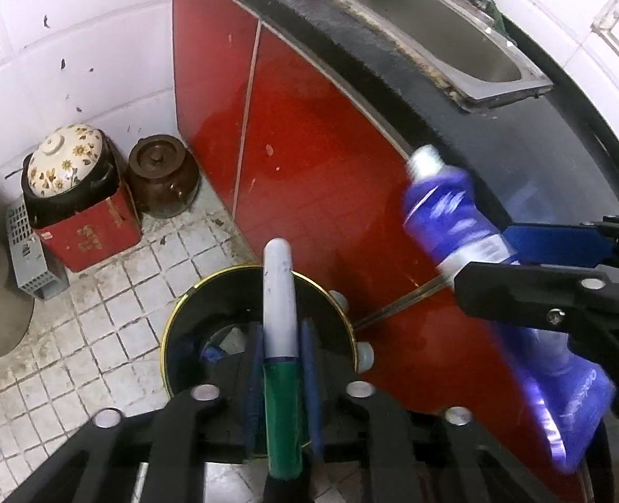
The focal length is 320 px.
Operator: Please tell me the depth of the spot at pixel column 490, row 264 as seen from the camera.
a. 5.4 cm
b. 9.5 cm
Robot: b
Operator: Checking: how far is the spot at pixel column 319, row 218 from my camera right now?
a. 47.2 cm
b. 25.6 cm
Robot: a
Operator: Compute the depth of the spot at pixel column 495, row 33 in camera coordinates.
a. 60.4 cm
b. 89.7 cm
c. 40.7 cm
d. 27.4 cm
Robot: c
